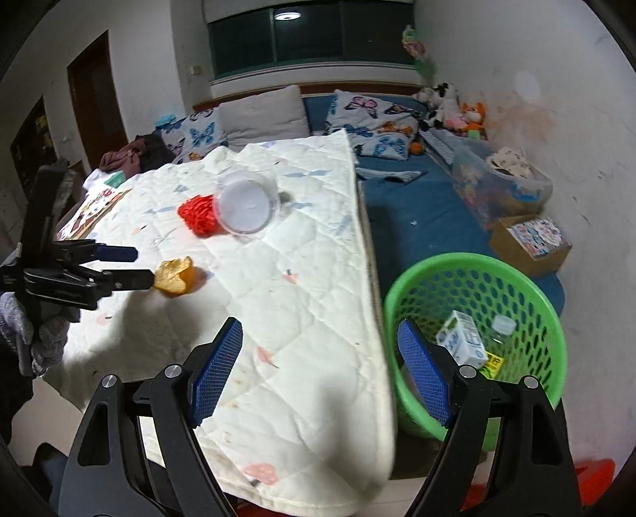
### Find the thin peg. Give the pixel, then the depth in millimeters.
I don't see any thin peg in this image.

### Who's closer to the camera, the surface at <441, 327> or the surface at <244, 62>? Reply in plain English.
Looks like the surface at <441, 327>.

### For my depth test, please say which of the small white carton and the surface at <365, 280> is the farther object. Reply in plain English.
The small white carton is the more distant one.

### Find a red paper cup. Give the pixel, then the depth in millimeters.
I can't see the red paper cup here.

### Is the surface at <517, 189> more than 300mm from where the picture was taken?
yep

